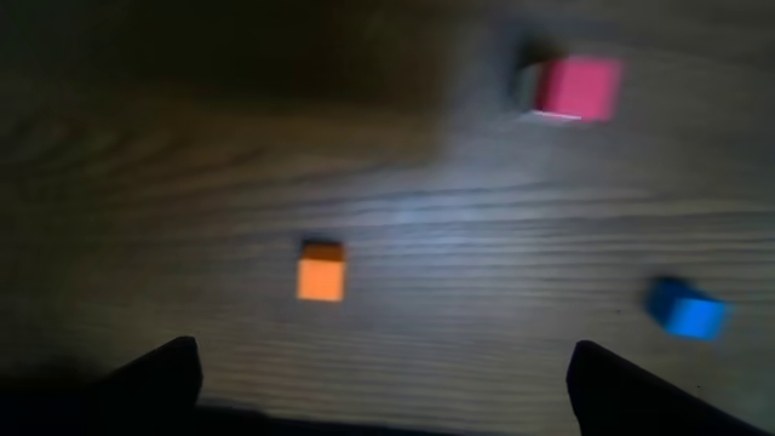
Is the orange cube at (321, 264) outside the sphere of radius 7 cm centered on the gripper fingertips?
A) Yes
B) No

A) Yes

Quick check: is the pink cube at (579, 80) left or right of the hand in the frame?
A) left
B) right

B) right

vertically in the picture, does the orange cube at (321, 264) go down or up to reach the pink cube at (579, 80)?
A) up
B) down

A) up

